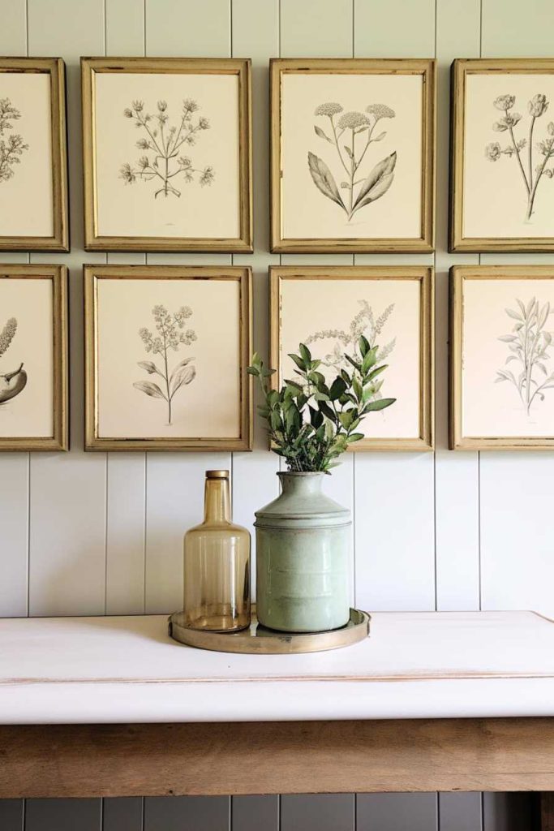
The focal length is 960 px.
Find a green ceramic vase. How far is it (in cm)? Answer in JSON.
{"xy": [302, 557], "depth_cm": 162.7}
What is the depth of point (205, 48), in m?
1.924
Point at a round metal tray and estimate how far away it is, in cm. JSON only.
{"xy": [272, 637], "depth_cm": 160.0}
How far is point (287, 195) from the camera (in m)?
1.919
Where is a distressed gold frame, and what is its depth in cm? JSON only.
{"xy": [243, 152], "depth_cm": 191.2}
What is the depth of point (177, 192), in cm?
191.1
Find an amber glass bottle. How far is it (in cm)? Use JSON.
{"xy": [216, 563], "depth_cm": 171.8}
